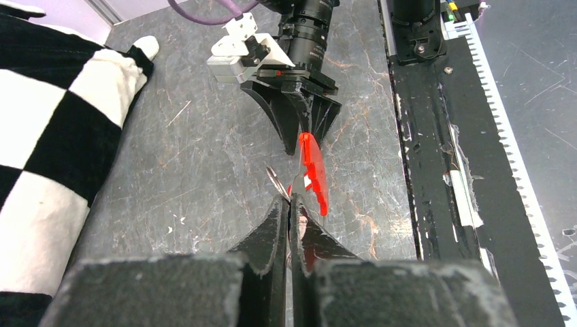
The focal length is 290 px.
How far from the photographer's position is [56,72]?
18.62 inches

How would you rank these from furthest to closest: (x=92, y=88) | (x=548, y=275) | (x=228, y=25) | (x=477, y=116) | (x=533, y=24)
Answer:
(x=92, y=88) > (x=533, y=24) > (x=477, y=116) > (x=548, y=275) > (x=228, y=25)

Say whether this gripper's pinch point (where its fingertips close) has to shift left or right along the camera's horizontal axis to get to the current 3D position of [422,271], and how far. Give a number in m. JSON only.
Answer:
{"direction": "right", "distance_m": 0.016}

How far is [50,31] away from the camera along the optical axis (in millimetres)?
510

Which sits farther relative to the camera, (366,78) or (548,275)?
(366,78)

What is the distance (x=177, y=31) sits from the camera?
698 millimetres

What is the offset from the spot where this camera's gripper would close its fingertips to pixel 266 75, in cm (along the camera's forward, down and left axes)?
(16.5, -11.3, 2.7)

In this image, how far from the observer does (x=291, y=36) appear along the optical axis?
325mm

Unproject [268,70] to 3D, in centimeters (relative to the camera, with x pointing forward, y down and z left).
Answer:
(31.4, -10.0, 2.6)

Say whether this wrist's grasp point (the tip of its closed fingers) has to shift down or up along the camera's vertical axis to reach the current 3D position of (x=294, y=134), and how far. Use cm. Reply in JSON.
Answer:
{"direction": "up", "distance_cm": 5.9}

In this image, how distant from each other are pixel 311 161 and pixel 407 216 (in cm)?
21.3

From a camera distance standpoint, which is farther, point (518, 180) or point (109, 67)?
point (109, 67)

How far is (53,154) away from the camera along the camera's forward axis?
0.438 m

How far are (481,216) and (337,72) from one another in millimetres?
299

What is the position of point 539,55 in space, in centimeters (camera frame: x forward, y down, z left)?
(39.2, -14.6, -33.1)

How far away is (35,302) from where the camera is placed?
38.9 cm

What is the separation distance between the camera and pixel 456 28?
0.454 metres

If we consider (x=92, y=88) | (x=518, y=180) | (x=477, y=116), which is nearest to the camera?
(x=518, y=180)

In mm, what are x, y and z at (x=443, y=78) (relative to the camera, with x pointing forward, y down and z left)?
(420, -124, -217)

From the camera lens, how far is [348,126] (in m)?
0.437

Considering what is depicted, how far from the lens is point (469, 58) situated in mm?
421

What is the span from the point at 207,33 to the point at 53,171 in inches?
16.27

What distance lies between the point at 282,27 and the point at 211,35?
380 millimetres

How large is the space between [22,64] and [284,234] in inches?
22.49

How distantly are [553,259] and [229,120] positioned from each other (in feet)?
1.534

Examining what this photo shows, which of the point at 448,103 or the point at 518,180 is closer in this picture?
the point at 518,180

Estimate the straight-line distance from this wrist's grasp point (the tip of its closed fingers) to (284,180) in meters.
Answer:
0.280
